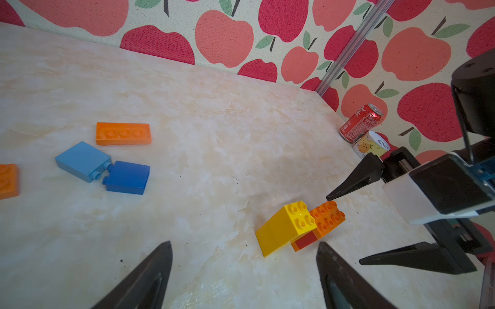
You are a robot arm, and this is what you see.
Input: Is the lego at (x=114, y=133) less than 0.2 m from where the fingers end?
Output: no
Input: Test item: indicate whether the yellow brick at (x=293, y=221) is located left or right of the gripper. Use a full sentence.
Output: The lateral correction needed for the yellow brick at (x=293, y=221) is to the right.
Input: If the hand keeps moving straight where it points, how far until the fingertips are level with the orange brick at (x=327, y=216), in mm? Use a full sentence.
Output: The orange brick at (x=327, y=216) lies ahead of the gripper tips, along the gripper axis, by 115 mm.
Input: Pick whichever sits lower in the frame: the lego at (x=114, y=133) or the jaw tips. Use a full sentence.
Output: The jaw tips are lower in the frame.
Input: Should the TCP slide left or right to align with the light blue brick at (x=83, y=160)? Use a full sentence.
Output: Compared with the jaws, the light blue brick at (x=83, y=160) is off to the left.
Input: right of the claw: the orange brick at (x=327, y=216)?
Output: yes
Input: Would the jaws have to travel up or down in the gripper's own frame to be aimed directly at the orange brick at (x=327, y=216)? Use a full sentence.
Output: For pointing at the orange brick at (x=327, y=216), the required vertical shift in the gripper's frame is down.
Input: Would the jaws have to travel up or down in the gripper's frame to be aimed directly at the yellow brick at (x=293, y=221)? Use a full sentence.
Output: To aim directly at the yellow brick at (x=293, y=221), the end effector must shift, in its own frame, down.
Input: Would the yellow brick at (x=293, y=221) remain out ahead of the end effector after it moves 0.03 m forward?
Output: yes
